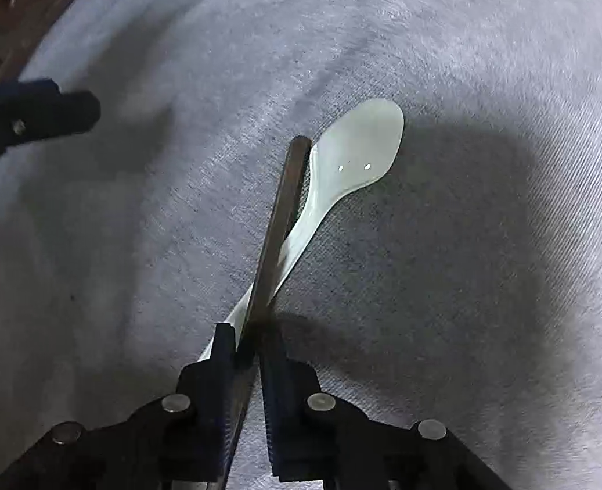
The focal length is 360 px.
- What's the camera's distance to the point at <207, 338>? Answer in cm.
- 14.0 cm
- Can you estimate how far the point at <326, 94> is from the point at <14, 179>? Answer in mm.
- 265 mm
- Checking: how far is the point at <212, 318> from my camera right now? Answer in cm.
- 14.2 cm
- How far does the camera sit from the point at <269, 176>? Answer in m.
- 0.152 m
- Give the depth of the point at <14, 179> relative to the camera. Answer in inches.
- 9.0 in
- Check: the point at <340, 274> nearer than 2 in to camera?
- no
